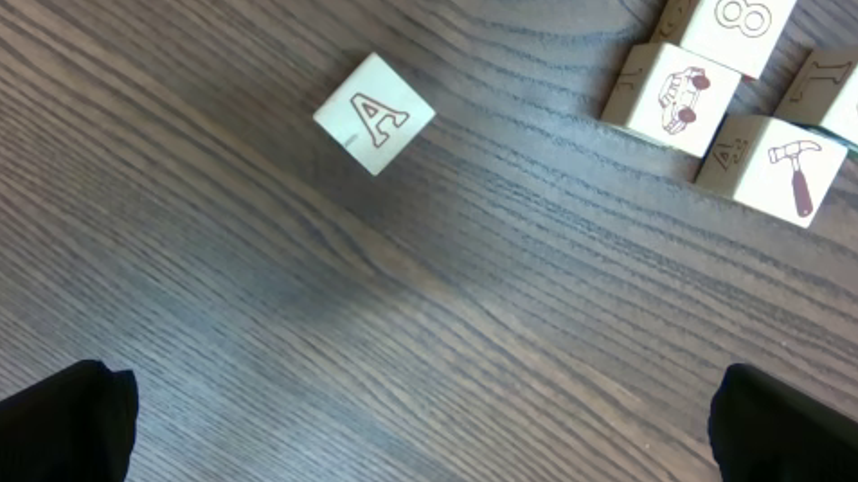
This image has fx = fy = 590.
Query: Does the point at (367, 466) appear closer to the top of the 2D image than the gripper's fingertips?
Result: No.
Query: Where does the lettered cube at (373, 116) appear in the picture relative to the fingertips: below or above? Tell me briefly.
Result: In the picture, the lettered cube at (373, 116) is above the fingertips.
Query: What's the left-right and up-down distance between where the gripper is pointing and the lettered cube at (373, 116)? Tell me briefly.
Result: The offset is 9 millimeters to the left and 10 millimeters up.
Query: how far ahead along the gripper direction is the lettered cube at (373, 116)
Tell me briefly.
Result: About 114 millimeters along the axis.
